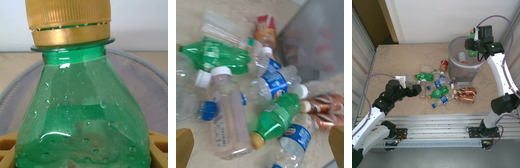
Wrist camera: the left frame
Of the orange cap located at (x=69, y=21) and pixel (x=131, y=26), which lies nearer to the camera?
The orange cap located at (x=69, y=21) sits closer.
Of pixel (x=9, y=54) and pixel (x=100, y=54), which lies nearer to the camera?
Pixel (x=100, y=54) sits closer.
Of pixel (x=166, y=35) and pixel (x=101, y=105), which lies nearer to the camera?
Pixel (x=101, y=105) sits closer.
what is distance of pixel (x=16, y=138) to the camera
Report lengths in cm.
Estimated at 7.2 cm.
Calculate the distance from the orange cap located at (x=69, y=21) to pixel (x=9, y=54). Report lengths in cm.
I'd say 67.4 cm.
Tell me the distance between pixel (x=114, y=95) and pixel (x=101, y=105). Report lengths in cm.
I get 0.8 cm.
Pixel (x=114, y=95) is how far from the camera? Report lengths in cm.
That's 6.3 cm.
